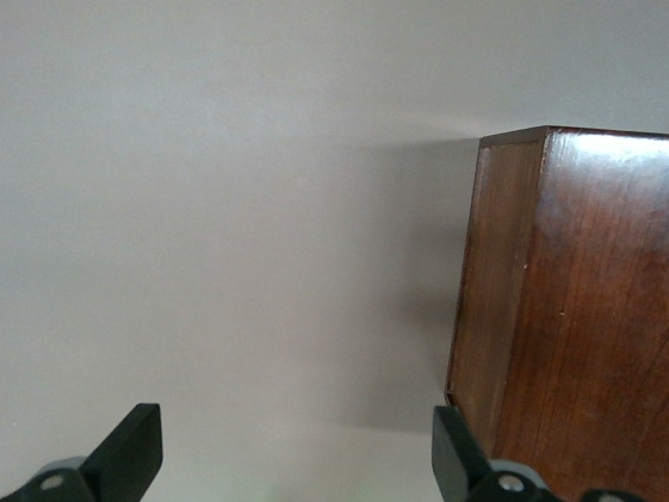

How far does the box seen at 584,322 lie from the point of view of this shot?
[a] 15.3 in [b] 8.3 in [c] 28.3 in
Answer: [a]
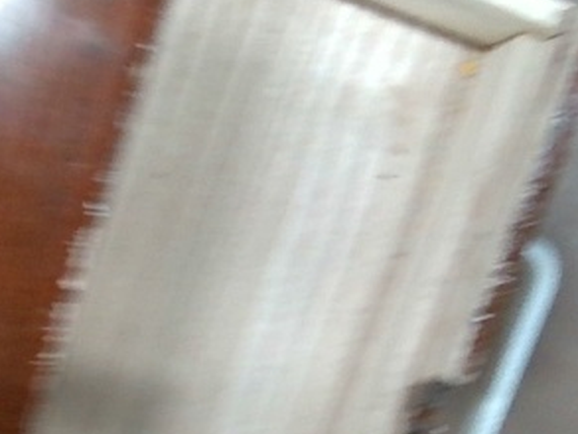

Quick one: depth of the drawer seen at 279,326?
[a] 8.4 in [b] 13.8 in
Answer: [b]
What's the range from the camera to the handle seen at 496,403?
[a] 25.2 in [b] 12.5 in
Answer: [b]
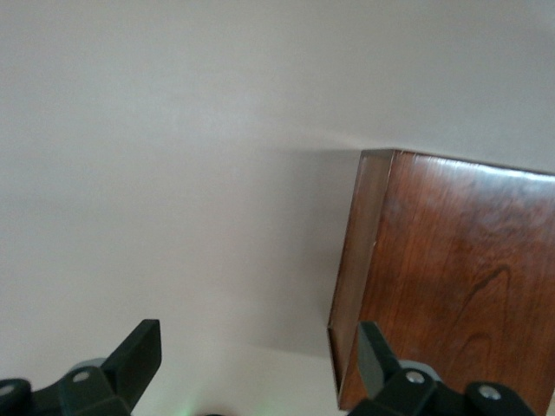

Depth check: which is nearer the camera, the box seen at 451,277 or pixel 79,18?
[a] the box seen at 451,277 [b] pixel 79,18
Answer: [a]
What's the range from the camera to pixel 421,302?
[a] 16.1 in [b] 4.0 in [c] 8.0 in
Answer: [a]
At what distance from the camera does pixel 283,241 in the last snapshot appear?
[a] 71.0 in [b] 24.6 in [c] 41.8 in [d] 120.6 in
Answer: [b]
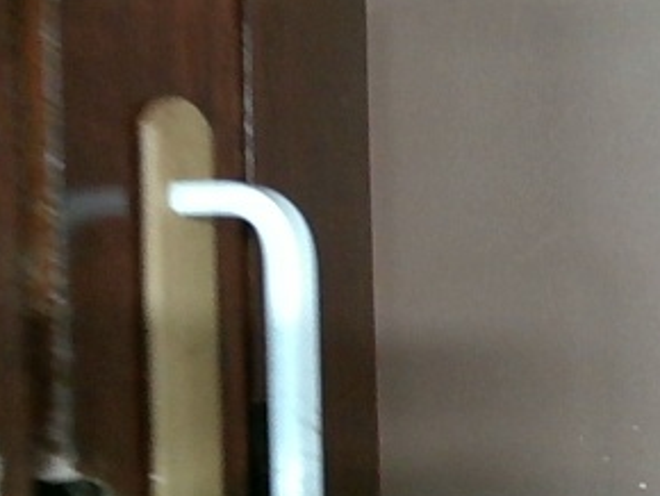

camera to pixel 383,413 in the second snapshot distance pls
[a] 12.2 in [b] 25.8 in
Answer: [a]
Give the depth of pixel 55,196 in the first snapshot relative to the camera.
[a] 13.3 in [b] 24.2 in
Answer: [b]
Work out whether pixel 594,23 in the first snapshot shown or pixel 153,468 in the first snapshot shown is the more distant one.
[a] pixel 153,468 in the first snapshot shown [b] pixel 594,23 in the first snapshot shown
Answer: [b]
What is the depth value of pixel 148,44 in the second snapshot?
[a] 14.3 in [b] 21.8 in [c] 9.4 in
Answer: [c]
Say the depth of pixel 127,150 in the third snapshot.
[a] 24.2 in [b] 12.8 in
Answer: [a]
